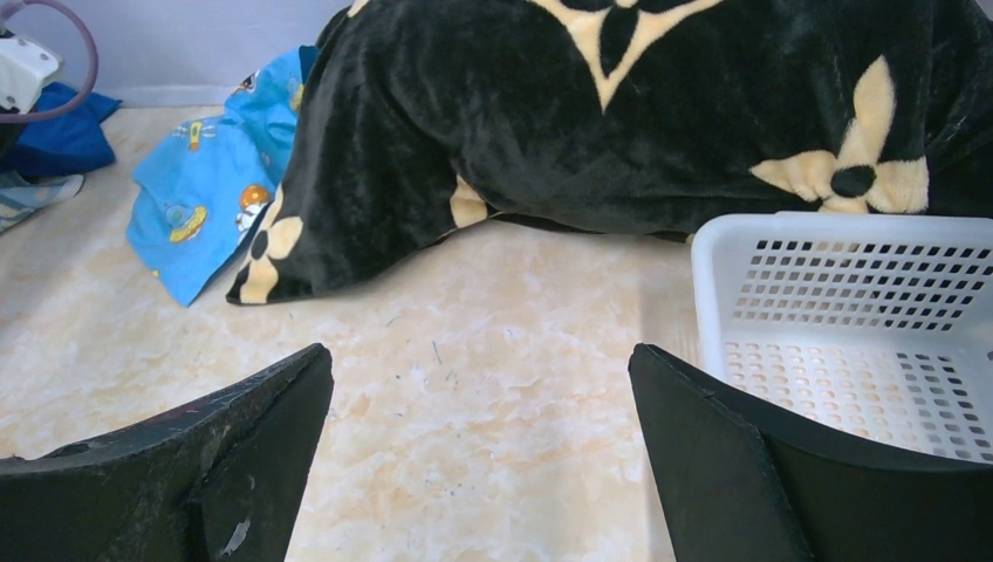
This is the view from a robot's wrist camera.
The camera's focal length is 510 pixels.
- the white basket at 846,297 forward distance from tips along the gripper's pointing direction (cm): 15.8
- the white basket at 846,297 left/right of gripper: right
